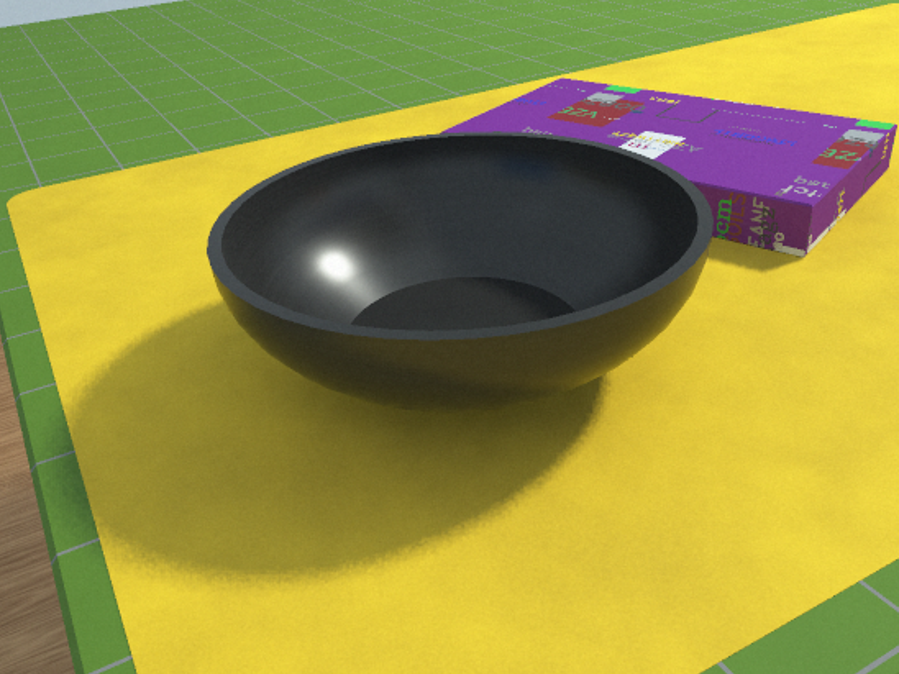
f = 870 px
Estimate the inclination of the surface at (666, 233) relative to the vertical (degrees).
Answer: 24 degrees.
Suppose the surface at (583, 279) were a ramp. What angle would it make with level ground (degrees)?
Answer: 35 degrees.
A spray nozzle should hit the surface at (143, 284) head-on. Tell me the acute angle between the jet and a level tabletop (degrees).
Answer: 90 degrees.
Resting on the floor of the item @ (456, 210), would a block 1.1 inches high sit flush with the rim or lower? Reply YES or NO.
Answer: YES.
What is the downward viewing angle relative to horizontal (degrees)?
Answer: 31 degrees.
